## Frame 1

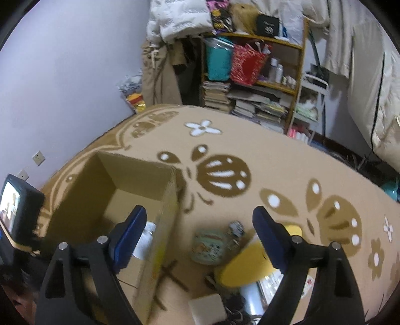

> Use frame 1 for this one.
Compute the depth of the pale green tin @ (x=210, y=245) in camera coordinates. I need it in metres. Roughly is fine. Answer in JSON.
{"value_m": 0.21}
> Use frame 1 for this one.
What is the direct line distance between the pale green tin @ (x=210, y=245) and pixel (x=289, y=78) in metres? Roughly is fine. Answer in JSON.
{"value_m": 1.12}
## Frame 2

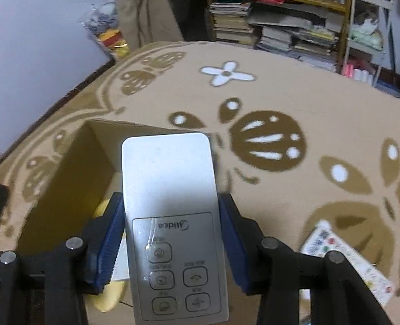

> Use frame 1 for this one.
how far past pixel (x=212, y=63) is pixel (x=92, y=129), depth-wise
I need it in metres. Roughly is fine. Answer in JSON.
{"value_m": 0.14}
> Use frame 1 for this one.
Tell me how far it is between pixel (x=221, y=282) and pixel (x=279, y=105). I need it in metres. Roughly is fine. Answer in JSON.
{"value_m": 1.14}
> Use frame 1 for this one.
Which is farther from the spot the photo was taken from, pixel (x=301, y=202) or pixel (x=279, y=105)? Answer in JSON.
{"value": "pixel (x=279, y=105)"}
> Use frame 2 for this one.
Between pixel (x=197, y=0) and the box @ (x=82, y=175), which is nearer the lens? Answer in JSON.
{"value": "box @ (x=82, y=175)"}
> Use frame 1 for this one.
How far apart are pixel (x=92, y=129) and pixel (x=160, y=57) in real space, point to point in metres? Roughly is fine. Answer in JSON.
{"value_m": 0.77}
